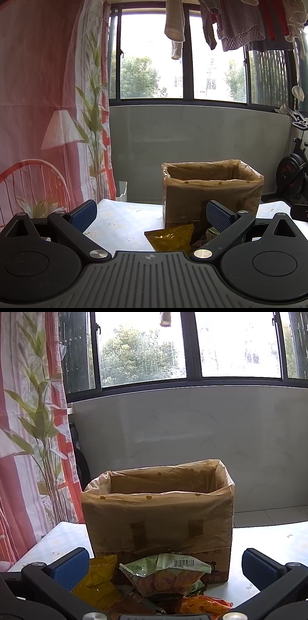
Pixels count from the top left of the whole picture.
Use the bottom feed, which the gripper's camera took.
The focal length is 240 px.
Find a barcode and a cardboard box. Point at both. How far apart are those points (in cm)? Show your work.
Barcode: pixel (184, 563), depth ~ 38.8 cm
Cardboard box: pixel (160, 517), depth ~ 44.0 cm
Offset in the image plane ~ 8.5 cm
Depth offset = 44.0 - 38.8 = 5.2 cm
Straight-line distance = sqrt(offset in the image plane**2 + depth offset**2) = sqrt(8.5**2 + 5.2**2) = 10.0 cm
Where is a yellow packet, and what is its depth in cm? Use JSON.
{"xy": [99, 579], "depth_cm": 40.7}
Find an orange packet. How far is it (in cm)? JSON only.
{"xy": [205, 604], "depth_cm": 34.8}
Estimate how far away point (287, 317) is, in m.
1.42
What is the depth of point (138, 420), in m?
1.62
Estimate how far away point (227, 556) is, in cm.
46.9
